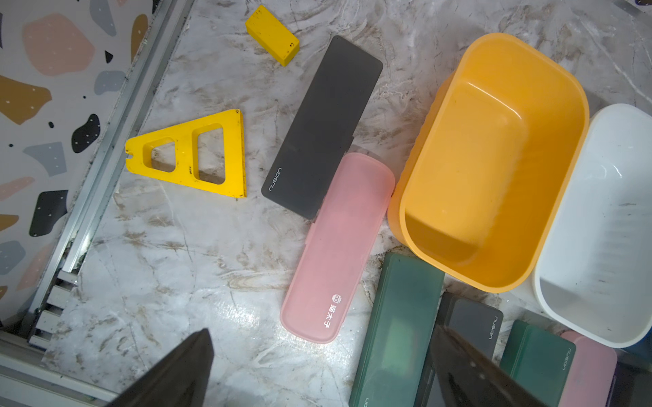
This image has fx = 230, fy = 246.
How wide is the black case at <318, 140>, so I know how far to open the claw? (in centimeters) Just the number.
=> 7.0
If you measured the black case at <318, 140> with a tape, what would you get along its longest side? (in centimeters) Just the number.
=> 19.5
